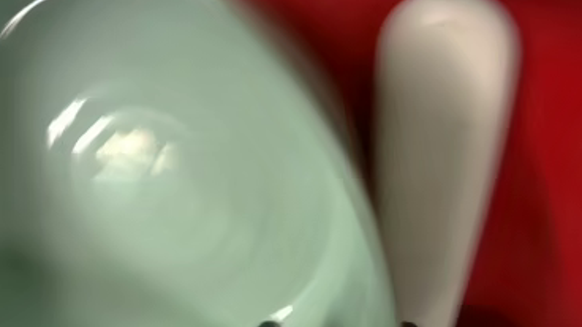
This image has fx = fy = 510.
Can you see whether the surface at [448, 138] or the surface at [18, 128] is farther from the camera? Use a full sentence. For the surface at [448, 138] versus the surface at [18, 128], the deeper object is the surface at [18, 128].
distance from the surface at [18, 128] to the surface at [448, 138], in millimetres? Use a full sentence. In the real scene, the surface at [18, 128] and the surface at [448, 138] are separated by 106 mm, point to point.
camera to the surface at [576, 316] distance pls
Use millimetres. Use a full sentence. The distance from the camera to the surface at [576, 316] is 101 mm.
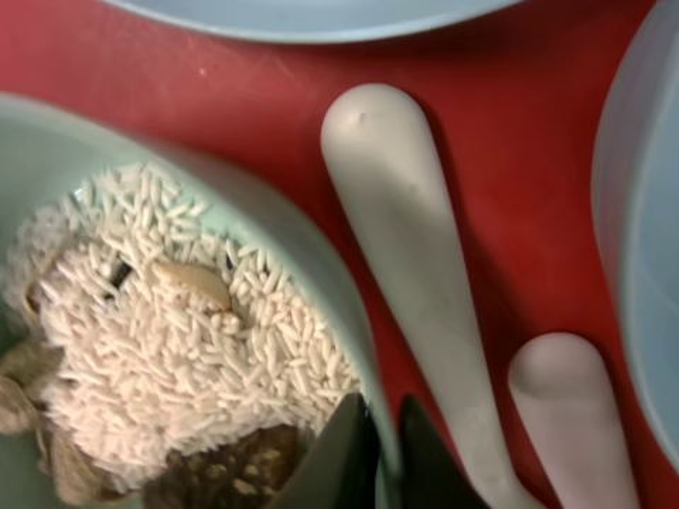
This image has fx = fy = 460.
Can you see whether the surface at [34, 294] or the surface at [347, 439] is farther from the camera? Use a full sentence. For the surface at [34, 294] versus the surface at [347, 439], the deeper object is the surface at [34, 294].
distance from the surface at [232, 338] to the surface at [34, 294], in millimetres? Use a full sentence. In the real scene, the surface at [232, 338] and the surface at [34, 294] are separated by 51 mm, point to point.
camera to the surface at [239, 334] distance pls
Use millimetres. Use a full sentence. The distance from the camera to the surface at [239, 334] is 105 mm.
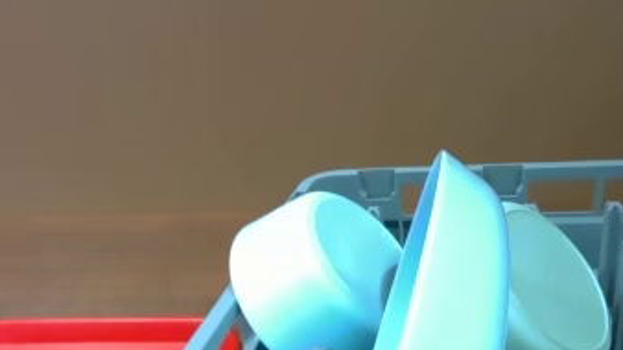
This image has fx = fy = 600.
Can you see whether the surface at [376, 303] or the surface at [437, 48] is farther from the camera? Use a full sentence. For the surface at [376, 303] versus the surface at [437, 48], the deeper object is the surface at [437, 48].
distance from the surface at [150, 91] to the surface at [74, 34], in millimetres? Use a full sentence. In the real scene, the surface at [150, 91] and the surface at [74, 34] are separated by 95 mm, point to point.
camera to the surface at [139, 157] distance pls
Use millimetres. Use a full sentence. The distance from the camera to the surface at [139, 157] is 704 mm.
